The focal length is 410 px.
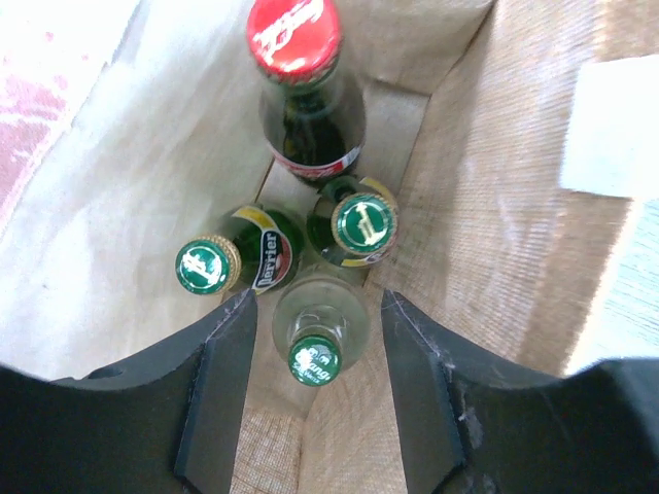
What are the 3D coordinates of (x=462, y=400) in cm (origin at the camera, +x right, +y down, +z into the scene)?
(2.2, 2.4, 6.5)

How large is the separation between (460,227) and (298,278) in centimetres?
12.5

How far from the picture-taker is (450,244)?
21.8 centimetres

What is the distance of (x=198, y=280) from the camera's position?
17.7cm

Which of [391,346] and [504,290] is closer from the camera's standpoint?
[391,346]

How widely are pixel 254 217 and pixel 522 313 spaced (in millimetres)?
154

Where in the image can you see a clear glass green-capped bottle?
[312,360]

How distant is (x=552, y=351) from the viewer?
0.123 m

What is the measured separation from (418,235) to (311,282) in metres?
0.082

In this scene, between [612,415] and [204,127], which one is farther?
[204,127]

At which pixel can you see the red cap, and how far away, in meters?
[295, 36], 0.112 meters

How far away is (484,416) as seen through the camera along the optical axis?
0.185ft

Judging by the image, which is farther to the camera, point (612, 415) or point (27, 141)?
point (27, 141)

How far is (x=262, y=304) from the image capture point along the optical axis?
1.203 feet

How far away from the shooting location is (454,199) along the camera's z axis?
216mm

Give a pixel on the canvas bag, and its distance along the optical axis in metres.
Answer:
(494, 206), 0.177 metres

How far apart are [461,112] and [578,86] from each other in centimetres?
9.4

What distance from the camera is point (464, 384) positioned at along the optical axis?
65mm

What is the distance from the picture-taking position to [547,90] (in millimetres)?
144

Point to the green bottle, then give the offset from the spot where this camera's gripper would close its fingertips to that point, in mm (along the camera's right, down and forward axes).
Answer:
[270,257], offset (-29, -14, 84)

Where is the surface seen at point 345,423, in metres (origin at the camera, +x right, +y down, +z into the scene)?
(0.014, 0.112, 0.263)
